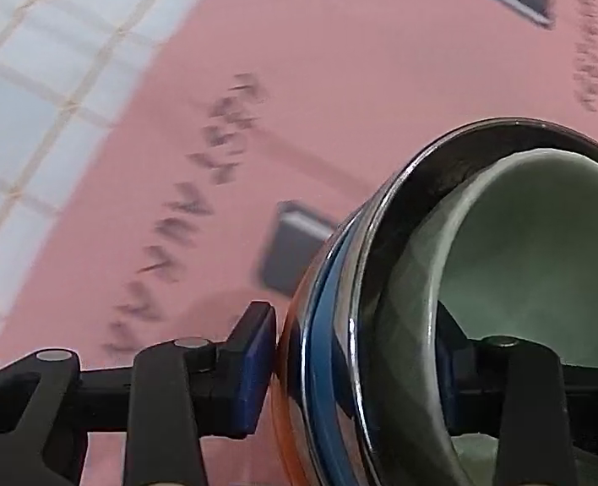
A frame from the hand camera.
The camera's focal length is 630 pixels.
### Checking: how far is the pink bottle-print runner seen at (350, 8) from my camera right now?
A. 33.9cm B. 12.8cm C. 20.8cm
A

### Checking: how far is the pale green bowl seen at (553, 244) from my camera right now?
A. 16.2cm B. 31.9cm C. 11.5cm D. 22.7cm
A

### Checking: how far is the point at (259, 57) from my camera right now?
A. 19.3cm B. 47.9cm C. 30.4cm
C

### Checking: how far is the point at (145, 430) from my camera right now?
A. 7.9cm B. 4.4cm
A

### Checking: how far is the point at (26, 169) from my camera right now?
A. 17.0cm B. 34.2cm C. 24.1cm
C

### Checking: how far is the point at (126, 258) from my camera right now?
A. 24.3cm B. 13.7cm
A

